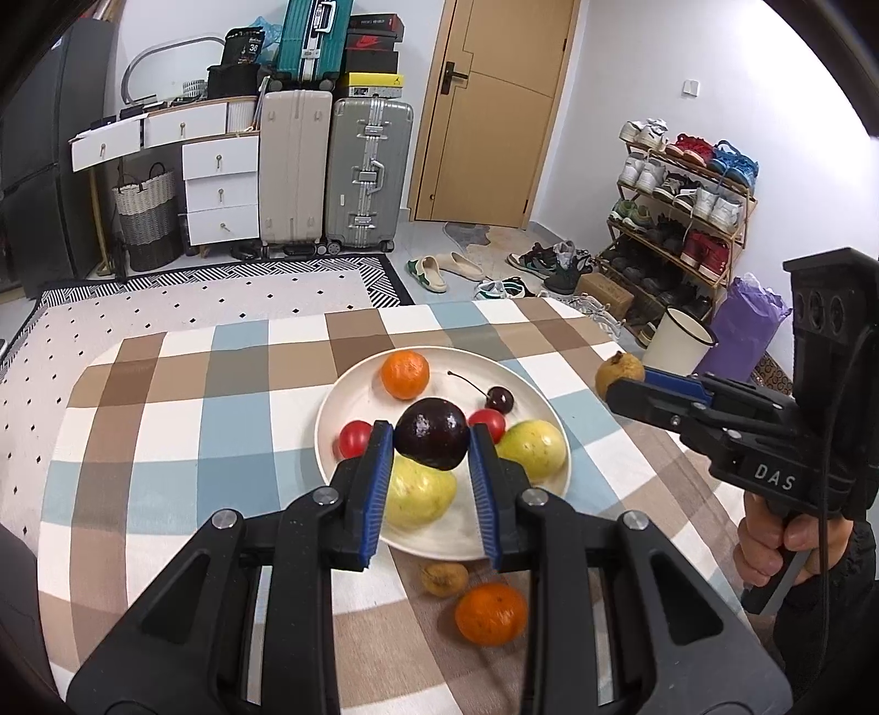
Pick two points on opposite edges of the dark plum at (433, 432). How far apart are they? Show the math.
Physical size ≈ 2.5 cm
Endpoints: (418, 463), (449, 401)
Size in the image = sqrt((449 - 418)^2 + (463 - 401)^2) = 69 px
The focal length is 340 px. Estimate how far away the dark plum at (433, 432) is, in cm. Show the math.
Depth = focal length * physical size / size in the image = 340 * 2.5 / 69 = 12.3 cm
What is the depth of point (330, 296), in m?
1.21
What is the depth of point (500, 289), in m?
1.21
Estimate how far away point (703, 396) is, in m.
0.14
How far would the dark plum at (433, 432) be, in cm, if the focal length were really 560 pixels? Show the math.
Depth = focal length * physical size / size in the image = 560 * 2.5 / 69 = 20.3 cm
